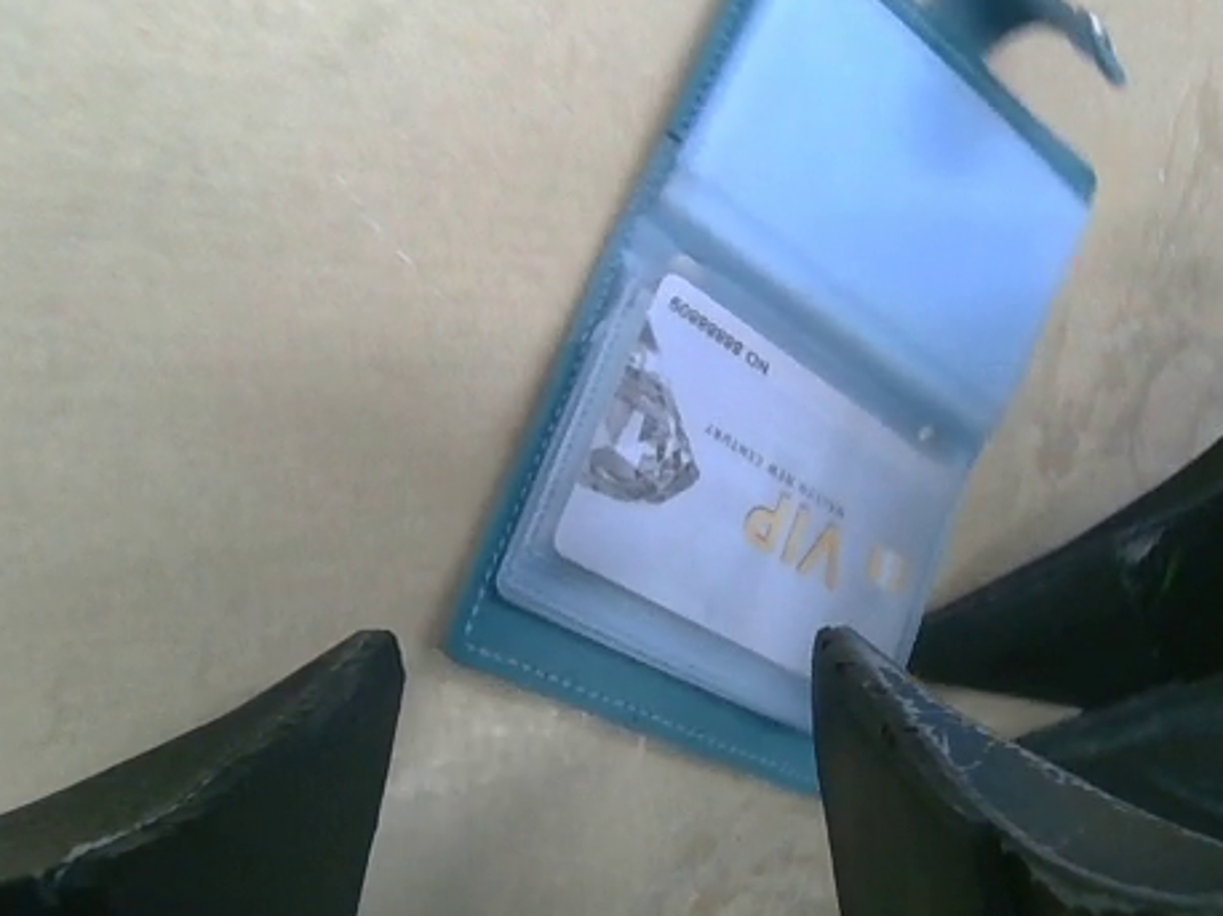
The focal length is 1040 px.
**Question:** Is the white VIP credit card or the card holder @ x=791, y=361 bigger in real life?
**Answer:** card holder

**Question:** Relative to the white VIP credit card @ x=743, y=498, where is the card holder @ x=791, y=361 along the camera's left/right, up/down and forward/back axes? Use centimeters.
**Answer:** right 1.0, up 2.6, forward 0.5

